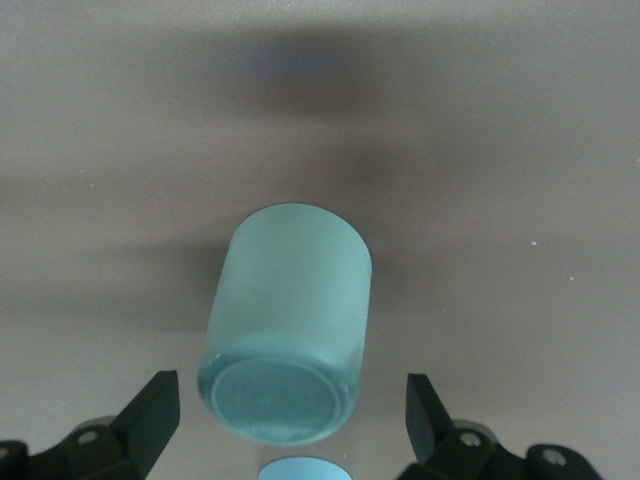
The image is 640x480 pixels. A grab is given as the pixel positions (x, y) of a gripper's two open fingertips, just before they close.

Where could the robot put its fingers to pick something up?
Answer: [[187, 309], [385, 343]]

